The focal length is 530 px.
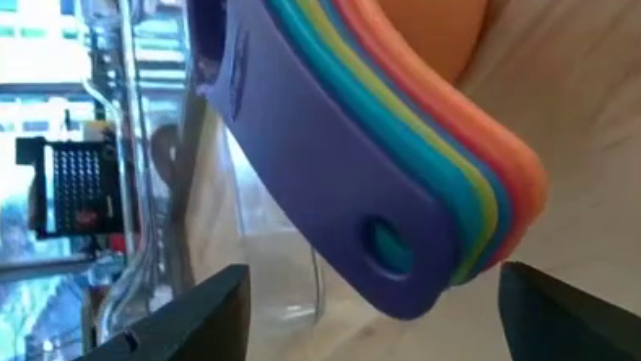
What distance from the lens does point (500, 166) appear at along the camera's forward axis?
8.1 centimetres

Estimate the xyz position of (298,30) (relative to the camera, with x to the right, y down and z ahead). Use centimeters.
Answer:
(-0.4, -2.6, 9.3)

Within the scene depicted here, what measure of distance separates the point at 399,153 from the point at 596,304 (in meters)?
0.040

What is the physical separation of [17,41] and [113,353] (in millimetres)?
4123

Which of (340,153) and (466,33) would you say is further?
(466,33)

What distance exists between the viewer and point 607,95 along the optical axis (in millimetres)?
106

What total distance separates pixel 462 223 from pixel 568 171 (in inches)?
1.90

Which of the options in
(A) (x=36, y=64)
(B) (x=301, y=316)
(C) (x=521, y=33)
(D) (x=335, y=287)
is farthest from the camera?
(A) (x=36, y=64)

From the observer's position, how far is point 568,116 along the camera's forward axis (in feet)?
0.376

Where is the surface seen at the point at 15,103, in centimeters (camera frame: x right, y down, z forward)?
(-197.0, -49.8, 343.9)

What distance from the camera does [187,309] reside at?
0.265 feet

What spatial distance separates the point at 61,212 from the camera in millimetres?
2249

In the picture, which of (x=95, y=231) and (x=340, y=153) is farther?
(x=95, y=231)

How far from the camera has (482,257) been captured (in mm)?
86

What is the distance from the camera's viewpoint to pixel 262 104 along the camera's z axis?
0.110m

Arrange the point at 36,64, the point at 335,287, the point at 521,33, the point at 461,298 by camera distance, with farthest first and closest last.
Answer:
the point at 36,64 → the point at 335,287 → the point at 461,298 → the point at 521,33

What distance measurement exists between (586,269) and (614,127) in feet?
0.101

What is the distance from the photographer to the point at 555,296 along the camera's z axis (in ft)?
0.281

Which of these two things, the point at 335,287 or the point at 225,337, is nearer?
the point at 225,337

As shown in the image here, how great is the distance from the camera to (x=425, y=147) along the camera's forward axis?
8.3cm

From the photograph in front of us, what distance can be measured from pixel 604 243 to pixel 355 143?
6.0 centimetres

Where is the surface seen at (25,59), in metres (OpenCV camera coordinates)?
(-1.952, -0.801, 3.526)

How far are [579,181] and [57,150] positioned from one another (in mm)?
2559
